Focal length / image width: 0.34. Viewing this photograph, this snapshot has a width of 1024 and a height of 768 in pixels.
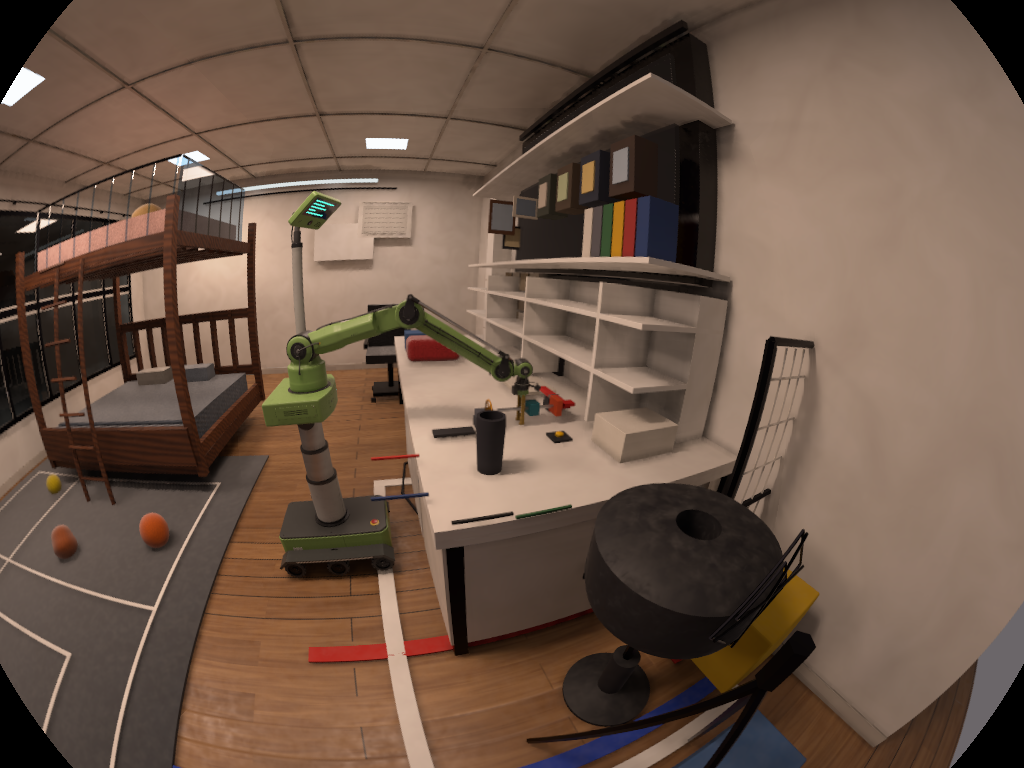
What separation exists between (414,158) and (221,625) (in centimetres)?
509.2

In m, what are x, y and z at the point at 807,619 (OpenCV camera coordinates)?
(1.264, 1.007, 0.876)

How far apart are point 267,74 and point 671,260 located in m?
3.067

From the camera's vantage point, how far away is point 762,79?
86.8 centimetres

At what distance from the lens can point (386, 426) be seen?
3.270 m

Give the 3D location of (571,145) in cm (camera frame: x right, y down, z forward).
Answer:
(37.2, -149.2, 183.0)

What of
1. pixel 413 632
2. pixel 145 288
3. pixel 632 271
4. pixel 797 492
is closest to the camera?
pixel 797 492

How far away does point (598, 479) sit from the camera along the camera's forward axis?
1205mm

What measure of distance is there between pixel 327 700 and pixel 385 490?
154.0 cm

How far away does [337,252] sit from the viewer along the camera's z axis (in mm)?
4415

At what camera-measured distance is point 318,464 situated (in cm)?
143.7

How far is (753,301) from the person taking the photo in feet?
4.116

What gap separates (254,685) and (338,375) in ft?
14.677

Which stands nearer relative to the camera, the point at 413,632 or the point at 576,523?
the point at 576,523

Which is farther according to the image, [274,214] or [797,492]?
[274,214]

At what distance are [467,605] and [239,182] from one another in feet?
19.855

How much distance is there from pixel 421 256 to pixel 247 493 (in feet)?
13.561

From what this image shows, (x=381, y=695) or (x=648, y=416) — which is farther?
(x=648, y=416)

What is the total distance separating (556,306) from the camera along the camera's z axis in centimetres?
186.0

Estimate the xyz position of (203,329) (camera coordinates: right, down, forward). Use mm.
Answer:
(-4874, -861, 4004)

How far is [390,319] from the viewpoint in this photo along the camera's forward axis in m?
1.394

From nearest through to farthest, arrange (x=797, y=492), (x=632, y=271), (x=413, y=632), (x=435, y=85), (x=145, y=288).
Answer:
1. (x=797, y=492)
2. (x=413, y=632)
3. (x=632, y=271)
4. (x=435, y=85)
5. (x=145, y=288)

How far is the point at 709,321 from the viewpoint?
53.50 inches
